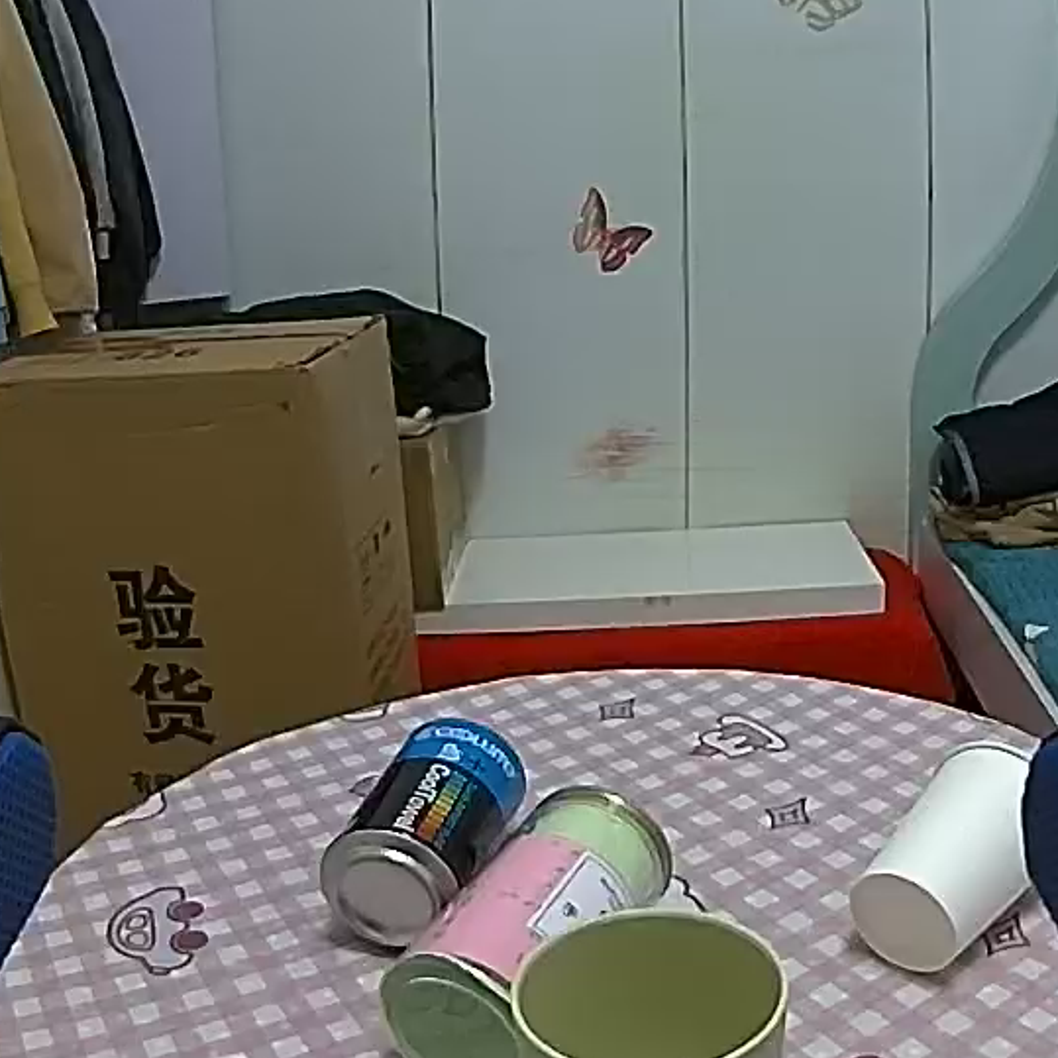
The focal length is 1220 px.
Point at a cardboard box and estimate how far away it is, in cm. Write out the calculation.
Pixel: (432, 446)
Edge pixels: (438, 419), (438, 607)
Size in pixels = 607 - 419 = 188 px
Real size ≈ 27.8 cm
Depth = focal length * real size / size in pixels = 1220 * 27.8 / 188 = 180.4 cm
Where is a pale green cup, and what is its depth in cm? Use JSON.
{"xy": [650, 1021], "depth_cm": 35.1}
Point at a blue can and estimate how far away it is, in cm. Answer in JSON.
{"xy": [432, 817], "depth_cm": 49.8}
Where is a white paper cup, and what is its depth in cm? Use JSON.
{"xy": [945, 880], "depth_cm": 43.6}
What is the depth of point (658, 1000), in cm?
35.0
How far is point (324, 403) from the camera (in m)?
1.288
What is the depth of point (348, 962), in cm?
48.6
